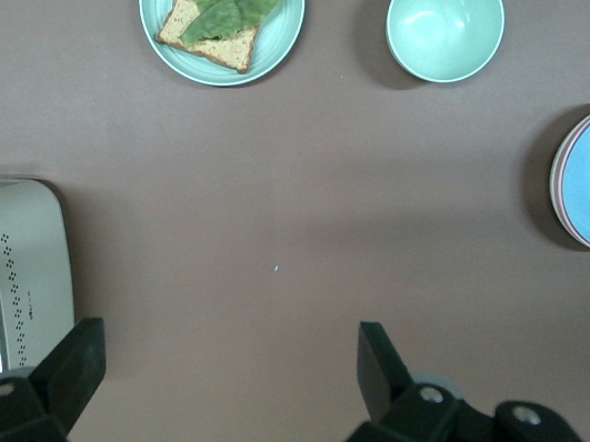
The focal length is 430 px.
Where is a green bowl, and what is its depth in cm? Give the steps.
Location: (447, 13)
Edge pixels: (387, 21), (503, 21)
Size in the image = 503 − 387 = 116 px
Actual size ≈ 13.0 cm
Depth = focal length × actual size / size in the image = 430 × 13.0 / 116 = 48.2 cm
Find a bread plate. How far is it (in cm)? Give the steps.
Location: (281, 27)
Edge pixels: (139, 0), (305, 0)
Size in the image = 305 − 139 = 166 px
Actual size ≈ 19.9 cm
Depth = focal length × actual size / size in the image = 430 × 19.9 / 166 = 51.5 cm
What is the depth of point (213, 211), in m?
0.566
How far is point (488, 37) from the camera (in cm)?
49.8
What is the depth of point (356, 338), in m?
0.587
